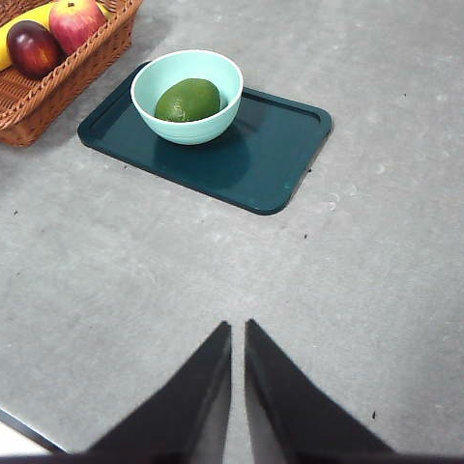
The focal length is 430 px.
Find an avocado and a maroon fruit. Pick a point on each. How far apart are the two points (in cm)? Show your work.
Avocado: at (188, 100), depth: about 45.5 cm
Maroon fruit: at (31, 46), depth: about 52.3 cm
Gap in the image plane: about 21.2 cm
Depth gap = 52.3 - 45.5 = 6.8 cm
Total distance = sqrt(gap in the image plane^2 + depth gap^2) = sqrt(21.2^2 + 6.8^2) = 22.3 cm
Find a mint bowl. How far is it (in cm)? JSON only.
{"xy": [187, 124], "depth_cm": 43.3}
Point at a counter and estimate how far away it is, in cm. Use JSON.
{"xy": [402, 289], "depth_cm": 38.5}
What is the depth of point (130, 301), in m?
0.39
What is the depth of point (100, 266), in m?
0.41
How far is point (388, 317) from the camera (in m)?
0.37
